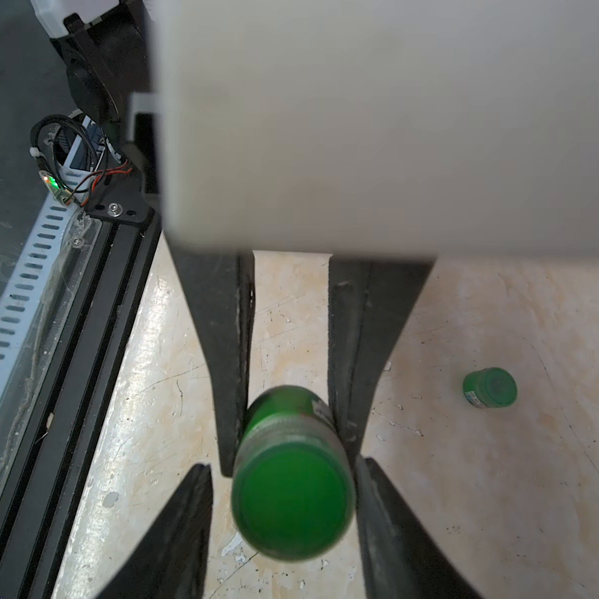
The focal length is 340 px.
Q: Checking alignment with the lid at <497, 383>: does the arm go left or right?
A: right
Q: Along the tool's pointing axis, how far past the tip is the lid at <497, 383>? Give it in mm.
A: 180
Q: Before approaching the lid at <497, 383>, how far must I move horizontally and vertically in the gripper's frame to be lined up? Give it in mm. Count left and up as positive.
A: [-199, -124]
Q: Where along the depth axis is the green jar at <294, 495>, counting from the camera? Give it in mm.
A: 87
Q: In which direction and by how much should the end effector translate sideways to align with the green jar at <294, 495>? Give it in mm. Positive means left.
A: -3
